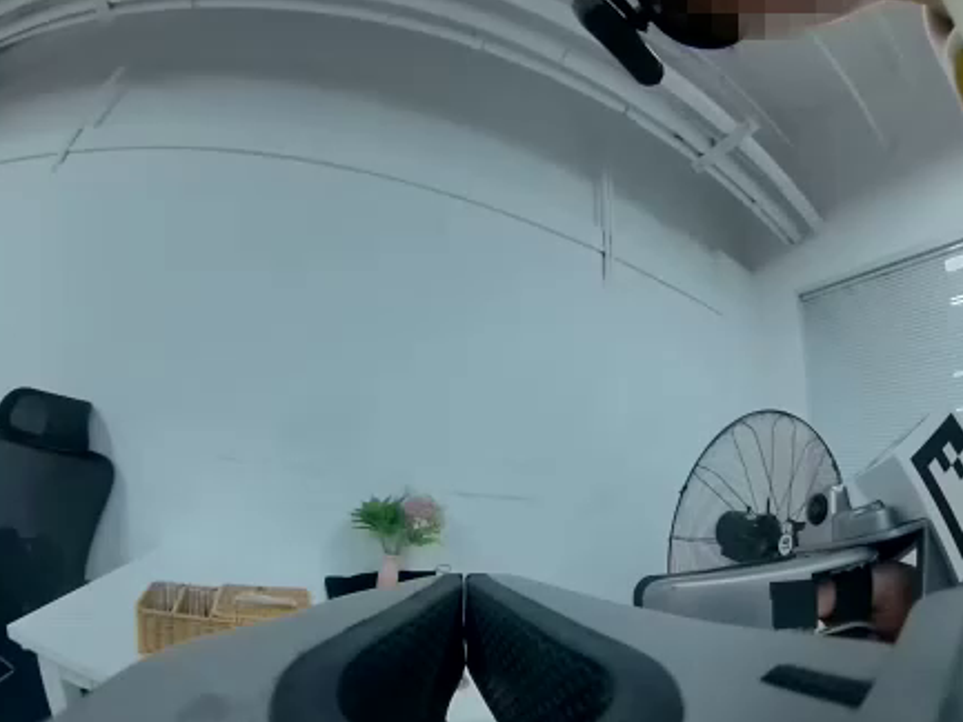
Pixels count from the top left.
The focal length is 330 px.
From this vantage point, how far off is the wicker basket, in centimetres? 39.5 cm
